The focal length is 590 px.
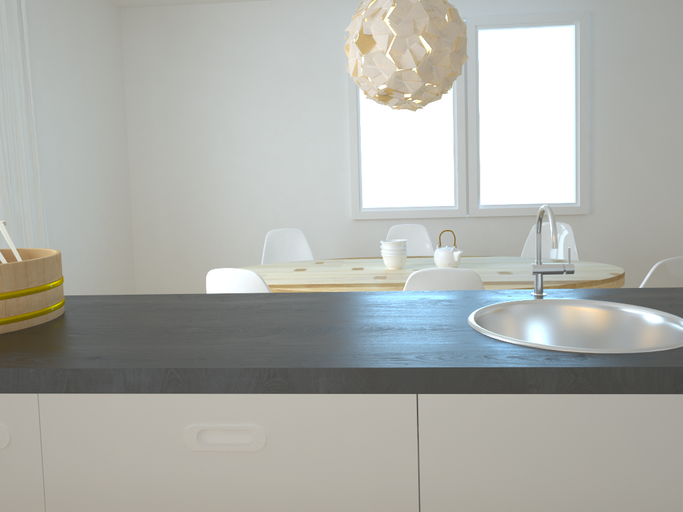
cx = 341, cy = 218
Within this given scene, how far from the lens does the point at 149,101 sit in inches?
195

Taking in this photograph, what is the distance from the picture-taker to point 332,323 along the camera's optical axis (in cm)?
117

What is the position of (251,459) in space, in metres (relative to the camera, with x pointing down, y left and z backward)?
(0.37, 0.14, -0.92)

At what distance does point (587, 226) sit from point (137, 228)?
3.72m

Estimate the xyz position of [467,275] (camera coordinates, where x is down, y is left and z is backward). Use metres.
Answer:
(0.21, -0.46, -2.15)

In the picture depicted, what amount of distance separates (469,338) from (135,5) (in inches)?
185

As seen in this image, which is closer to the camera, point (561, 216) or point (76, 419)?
point (76, 419)

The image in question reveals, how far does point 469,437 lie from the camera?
2.91ft

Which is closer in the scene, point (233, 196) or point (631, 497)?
point (631, 497)

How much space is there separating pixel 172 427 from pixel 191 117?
14.1 feet

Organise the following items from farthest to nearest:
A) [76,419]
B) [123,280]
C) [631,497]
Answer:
[123,280] → [76,419] → [631,497]

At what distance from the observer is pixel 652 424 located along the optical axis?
86 centimetres

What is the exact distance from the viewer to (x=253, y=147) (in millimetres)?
4907

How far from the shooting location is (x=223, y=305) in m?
1.37

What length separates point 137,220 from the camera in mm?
5031

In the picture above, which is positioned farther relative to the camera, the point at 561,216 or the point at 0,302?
the point at 561,216

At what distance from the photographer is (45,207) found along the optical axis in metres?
3.77

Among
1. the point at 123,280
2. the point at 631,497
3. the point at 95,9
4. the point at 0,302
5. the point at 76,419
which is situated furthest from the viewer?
the point at 123,280

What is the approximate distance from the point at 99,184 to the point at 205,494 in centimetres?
397

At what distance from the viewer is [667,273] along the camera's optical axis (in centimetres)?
224

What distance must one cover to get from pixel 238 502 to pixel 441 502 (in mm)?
314

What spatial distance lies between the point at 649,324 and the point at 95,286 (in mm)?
4039

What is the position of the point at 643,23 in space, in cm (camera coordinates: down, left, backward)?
(-153, -235, -460)
